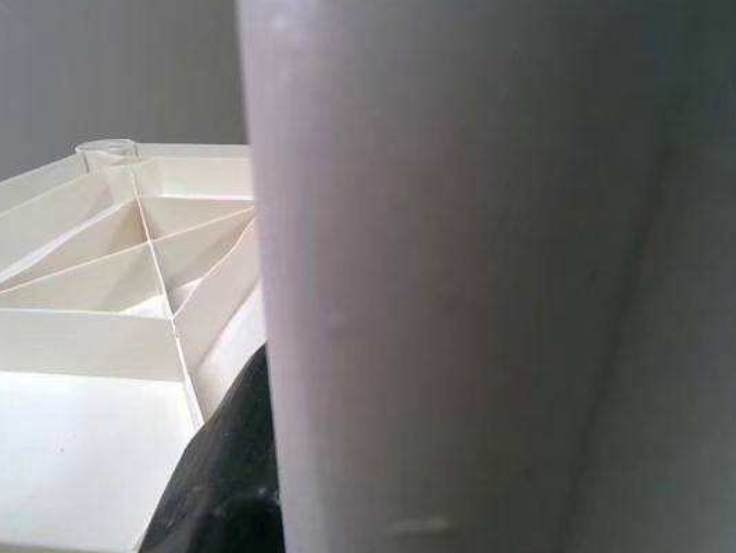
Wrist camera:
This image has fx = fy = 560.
> Tell me which of point (195, 220) and point (335, 49) is more distant from the lens. Tell me briefly.
It would be point (195, 220).
> Tell me which of point (717, 336) and point (159, 299) is more distant from the lens. Tell me briefly.
It would be point (159, 299).
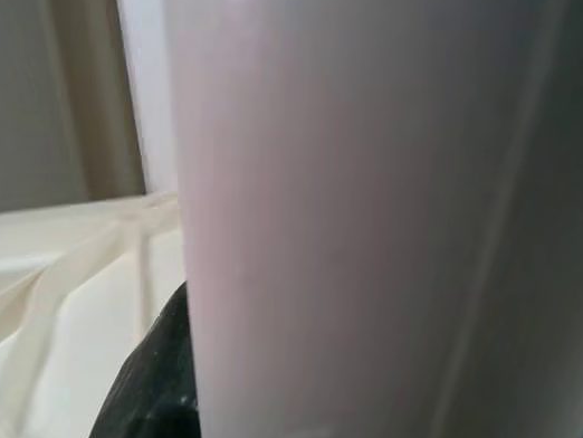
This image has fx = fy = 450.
> Tell me which of point (263, 294) and point (42, 405) is more distant from the lens. Tell me briefly.
It would be point (42, 405).
